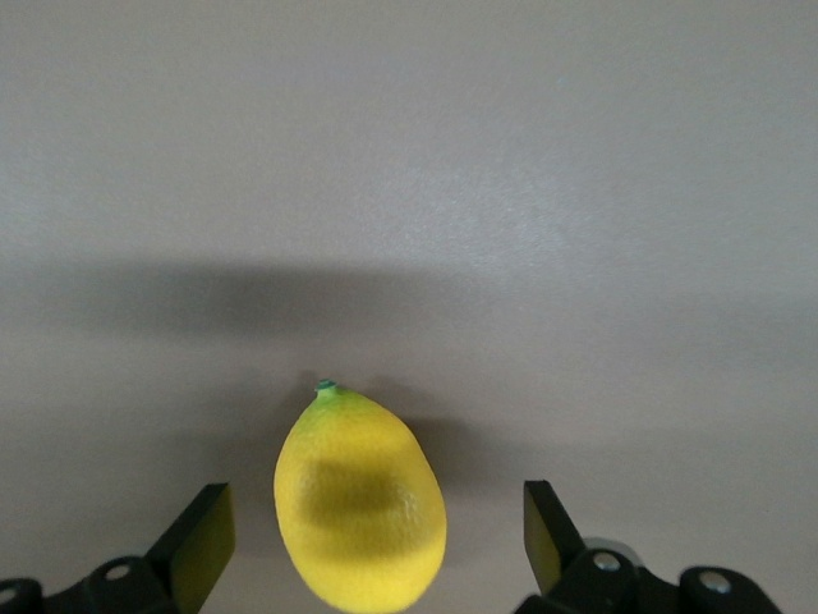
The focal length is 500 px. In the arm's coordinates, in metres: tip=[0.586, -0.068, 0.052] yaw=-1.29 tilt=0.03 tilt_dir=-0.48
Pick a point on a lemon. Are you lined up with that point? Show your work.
Lemon: pixel (362, 503)
Spot straight below the gripper: (380, 478)
Gap right in the image ≈ -0.006 m
Gap up in the image ≈ -0.007 m
Image right, in the arm's axes = (cos(yaw), sin(yaw)) = (cos(-1.29), sin(-1.29)) = (0.277, -0.961)
Image up, in the arm's axes = (-sin(yaw), cos(yaw)) = (0.961, 0.277)
Move = gap right · image right + gap up · image up = -0.006 · (0.277, -0.961) + (-0.007) · (0.961, 0.277) = (-0.008, 0.004) m
New position = tip + move = (0.586, -0.068) + (-0.008, 0.004) = (0.578, -0.064) m
Distance to move = √((-0.008)² + 0.004²) = 0.009 m
Lined up (within 0.02 m)? 0.009 < 0.02, so yes
